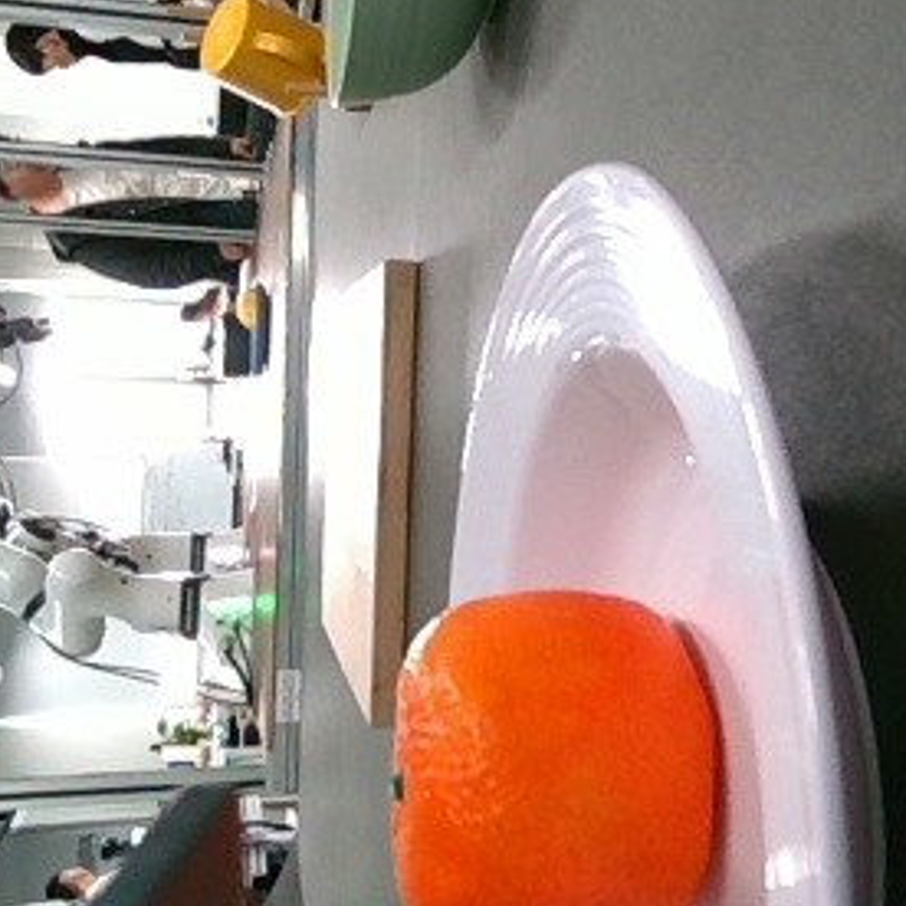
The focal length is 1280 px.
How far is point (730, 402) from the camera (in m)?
0.151
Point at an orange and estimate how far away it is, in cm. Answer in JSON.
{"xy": [556, 786], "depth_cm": 21.7}
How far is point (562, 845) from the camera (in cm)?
21.7
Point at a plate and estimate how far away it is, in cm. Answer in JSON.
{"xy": [628, 474], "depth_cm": 26.6}
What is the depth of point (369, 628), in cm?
66.9
